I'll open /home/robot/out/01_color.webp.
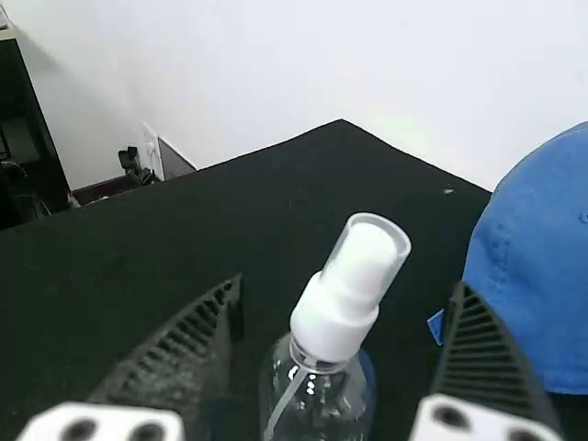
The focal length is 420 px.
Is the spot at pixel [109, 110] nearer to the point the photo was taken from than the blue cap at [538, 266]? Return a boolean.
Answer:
false
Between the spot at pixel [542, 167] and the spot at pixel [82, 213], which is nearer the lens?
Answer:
the spot at pixel [542, 167]
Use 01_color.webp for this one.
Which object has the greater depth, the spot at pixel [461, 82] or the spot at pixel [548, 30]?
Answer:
the spot at pixel [461, 82]
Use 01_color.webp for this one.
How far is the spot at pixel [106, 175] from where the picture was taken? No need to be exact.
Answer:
167 cm
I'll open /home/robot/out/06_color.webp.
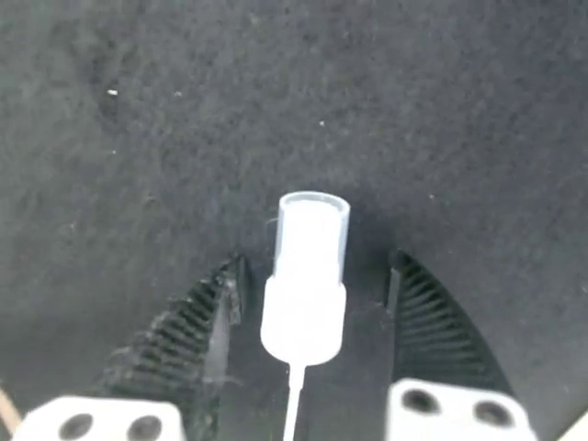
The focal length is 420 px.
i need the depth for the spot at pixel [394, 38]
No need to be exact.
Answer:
10 cm
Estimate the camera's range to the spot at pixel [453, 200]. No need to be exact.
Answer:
12 cm
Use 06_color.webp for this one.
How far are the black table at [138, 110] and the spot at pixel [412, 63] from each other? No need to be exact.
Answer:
7 cm
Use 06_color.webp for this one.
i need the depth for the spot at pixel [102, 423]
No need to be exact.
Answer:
7 cm
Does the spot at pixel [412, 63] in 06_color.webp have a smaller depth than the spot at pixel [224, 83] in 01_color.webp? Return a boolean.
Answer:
true
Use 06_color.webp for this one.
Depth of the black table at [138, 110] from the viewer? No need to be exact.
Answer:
11 cm
